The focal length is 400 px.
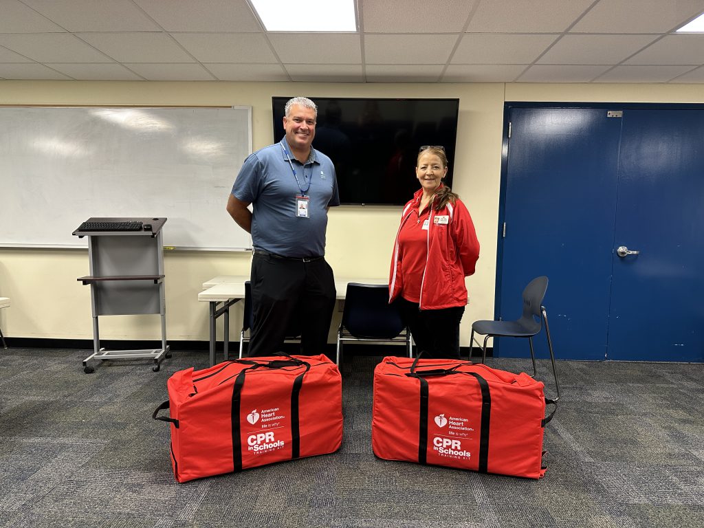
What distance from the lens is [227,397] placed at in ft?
5.40

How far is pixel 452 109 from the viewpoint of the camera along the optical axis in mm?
3109

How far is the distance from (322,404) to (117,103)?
10.1 feet

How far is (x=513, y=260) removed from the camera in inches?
133

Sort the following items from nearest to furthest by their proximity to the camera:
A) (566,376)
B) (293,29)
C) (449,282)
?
(449,282) → (293,29) → (566,376)

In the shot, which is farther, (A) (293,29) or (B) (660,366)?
(B) (660,366)

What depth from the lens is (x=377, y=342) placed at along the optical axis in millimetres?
3229

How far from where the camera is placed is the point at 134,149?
10.9 ft

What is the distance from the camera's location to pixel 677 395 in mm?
2693

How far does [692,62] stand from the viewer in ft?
9.09

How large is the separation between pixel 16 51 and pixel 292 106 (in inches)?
89.5

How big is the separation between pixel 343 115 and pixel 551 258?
2.09 meters

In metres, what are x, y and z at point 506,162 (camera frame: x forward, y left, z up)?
(3.29, -1.28, 0.84)

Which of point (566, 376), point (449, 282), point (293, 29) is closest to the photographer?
point (449, 282)

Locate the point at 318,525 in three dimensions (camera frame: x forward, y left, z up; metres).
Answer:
(1.46, 0.12, -0.96)

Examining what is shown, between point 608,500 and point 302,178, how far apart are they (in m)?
1.95

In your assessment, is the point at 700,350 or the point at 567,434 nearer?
the point at 567,434

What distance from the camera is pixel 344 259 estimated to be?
3414 millimetres

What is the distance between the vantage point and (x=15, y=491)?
63.8 inches

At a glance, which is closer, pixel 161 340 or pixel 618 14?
pixel 618 14

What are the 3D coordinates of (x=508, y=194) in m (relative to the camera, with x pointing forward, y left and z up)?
(3.31, -1.31, 0.58)

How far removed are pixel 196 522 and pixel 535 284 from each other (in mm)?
2407

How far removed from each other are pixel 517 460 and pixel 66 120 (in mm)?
4037
